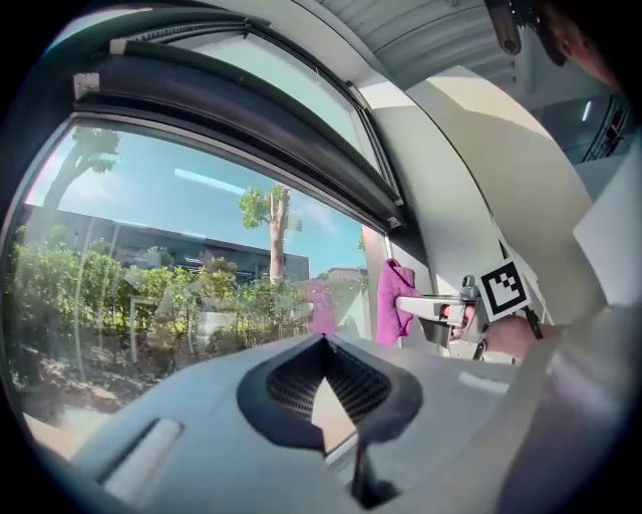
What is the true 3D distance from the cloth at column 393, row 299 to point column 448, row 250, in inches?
14.8 in
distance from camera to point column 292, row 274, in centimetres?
31.1 cm
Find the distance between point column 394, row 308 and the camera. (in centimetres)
24.2 cm
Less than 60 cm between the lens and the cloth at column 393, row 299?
Yes
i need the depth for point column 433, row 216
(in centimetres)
48.1 cm
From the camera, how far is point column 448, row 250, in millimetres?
436 mm
